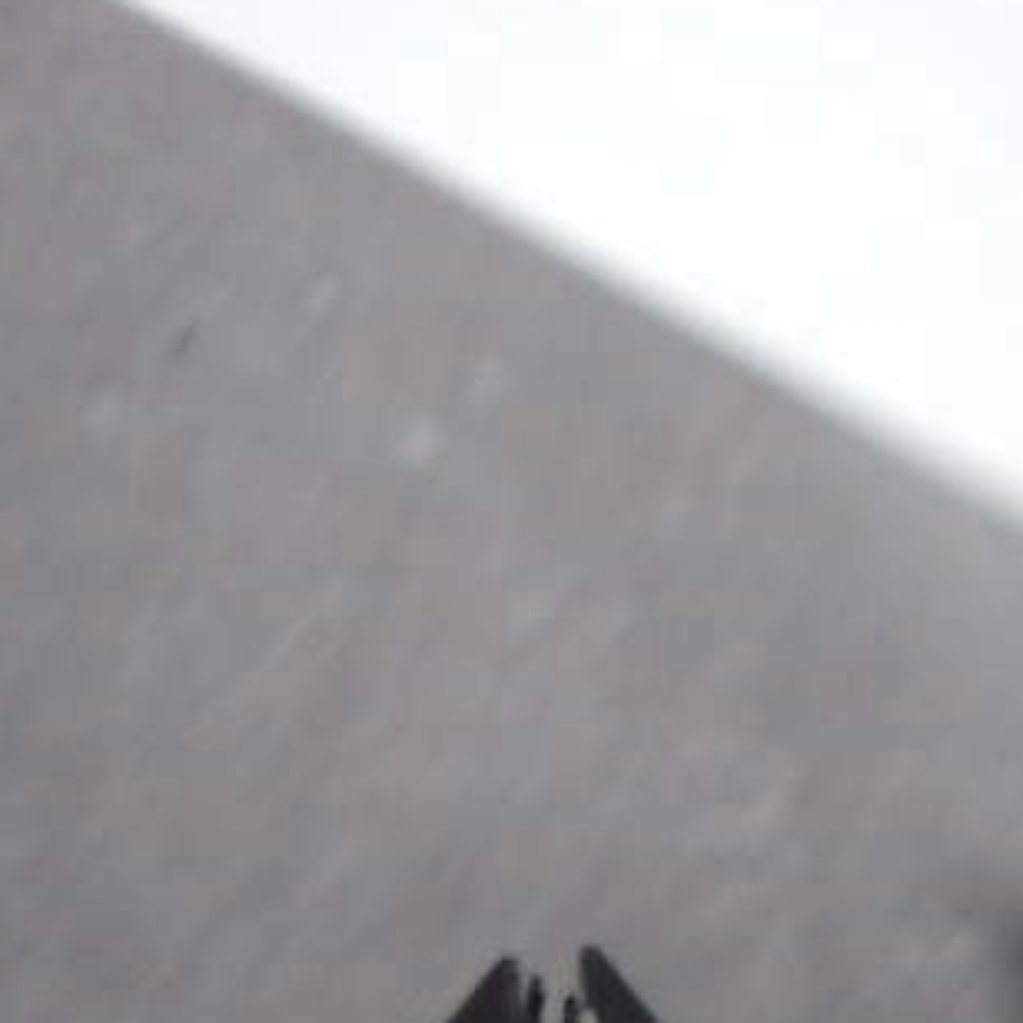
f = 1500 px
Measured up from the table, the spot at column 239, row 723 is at 0.0 centimeters.
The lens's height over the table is 19.7 centimeters.
